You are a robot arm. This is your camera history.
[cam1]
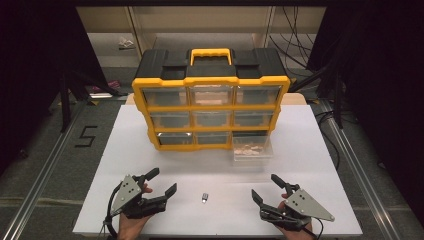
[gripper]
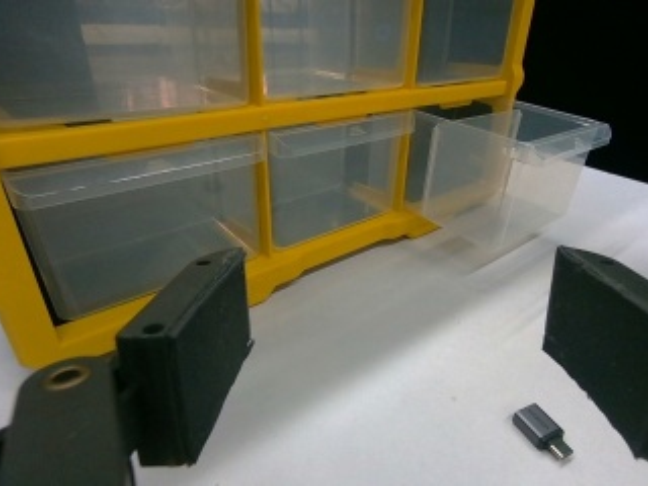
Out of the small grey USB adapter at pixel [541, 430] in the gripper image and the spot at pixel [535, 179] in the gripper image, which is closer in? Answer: Going with the small grey USB adapter at pixel [541, 430] in the gripper image.
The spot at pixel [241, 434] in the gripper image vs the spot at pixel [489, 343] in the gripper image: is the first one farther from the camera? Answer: no
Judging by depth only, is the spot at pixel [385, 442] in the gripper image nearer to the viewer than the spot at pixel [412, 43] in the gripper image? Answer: yes
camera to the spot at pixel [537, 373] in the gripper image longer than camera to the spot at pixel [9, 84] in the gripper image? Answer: yes
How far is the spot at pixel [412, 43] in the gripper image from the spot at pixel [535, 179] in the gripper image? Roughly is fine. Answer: It comes to 13cm.
